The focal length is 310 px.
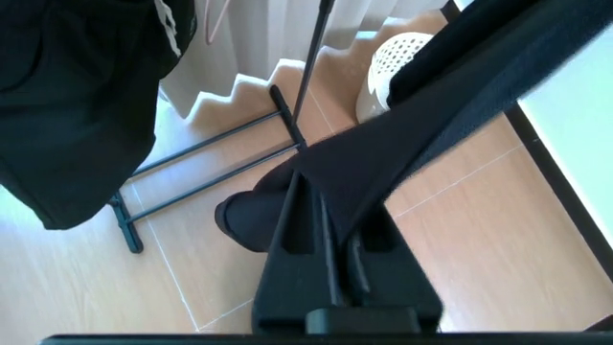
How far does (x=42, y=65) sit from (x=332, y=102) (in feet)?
3.773

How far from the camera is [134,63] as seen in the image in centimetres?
46.8

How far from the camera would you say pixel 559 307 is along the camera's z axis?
4.296 feet

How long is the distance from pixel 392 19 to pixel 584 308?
153.0cm

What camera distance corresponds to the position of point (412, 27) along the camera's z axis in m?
1.534

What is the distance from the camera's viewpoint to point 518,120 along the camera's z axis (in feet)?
4.696

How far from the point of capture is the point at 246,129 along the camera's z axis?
1.319 meters

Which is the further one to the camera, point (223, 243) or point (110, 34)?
point (223, 243)

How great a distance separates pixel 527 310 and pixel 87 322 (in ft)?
5.532

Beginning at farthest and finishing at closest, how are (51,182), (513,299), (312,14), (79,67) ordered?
(513,299) → (312,14) → (51,182) → (79,67)

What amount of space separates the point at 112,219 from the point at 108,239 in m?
0.071

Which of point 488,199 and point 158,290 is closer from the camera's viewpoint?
point 158,290

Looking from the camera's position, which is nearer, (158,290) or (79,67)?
(79,67)

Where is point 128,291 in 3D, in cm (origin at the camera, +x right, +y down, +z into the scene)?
(-63.1, 42.3, 112.4)

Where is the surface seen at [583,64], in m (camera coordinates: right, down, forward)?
(1.004, -0.394, 1.124)

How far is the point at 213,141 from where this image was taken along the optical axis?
1280 mm

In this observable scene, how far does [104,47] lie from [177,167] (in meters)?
0.915

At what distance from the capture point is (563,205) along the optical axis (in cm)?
140.7

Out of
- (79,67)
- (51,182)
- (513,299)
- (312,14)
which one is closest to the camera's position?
(79,67)

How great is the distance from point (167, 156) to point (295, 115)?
53.8cm

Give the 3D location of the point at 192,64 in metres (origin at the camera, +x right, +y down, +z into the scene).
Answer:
(-0.383, -0.376, 1.078)

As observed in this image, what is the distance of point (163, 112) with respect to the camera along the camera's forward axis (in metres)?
1.290

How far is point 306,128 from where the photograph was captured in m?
1.344
